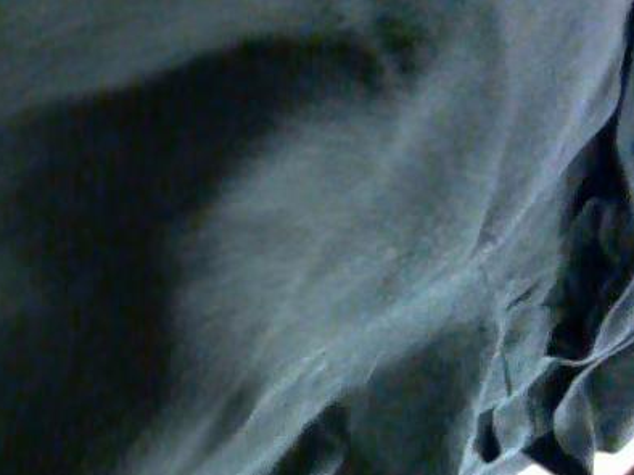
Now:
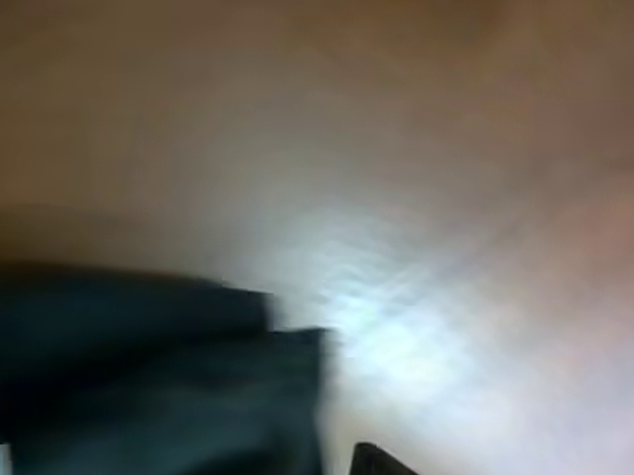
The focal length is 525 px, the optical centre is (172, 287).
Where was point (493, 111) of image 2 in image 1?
out of view
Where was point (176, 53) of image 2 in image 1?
out of view
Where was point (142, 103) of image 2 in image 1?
out of view
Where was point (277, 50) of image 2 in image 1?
out of view
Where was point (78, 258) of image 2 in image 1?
out of view
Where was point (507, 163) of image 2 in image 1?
out of view
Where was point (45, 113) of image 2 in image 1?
out of view
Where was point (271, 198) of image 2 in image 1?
out of view
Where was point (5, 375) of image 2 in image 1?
out of view
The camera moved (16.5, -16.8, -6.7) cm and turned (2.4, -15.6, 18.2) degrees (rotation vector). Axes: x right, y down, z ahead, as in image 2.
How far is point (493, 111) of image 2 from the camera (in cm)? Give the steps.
Match in image 1: out of view, so can't triangulate
Estimated depth ≈ 24.4 cm
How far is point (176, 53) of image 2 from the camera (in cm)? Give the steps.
Match in image 1: out of view, so can't triangulate
Estimated depth ≈ 18.2 cm
